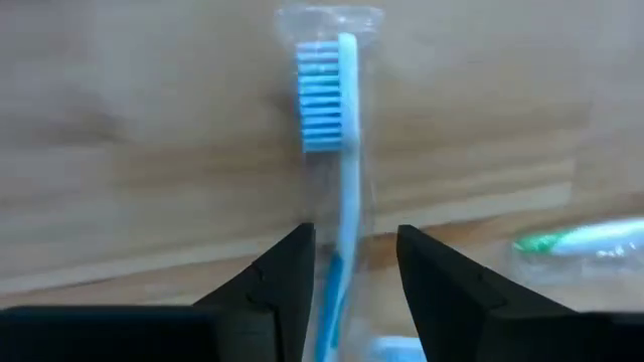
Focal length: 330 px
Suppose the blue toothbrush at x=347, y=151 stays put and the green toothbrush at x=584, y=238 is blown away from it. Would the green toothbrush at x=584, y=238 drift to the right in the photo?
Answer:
yes
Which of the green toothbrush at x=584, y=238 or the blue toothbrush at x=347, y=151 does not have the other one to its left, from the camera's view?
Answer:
the blue toothbrush
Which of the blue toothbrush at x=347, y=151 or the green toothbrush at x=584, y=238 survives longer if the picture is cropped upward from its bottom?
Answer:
the blue toothbrush
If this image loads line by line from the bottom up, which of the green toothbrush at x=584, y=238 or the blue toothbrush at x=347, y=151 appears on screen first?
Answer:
the green toothbrush
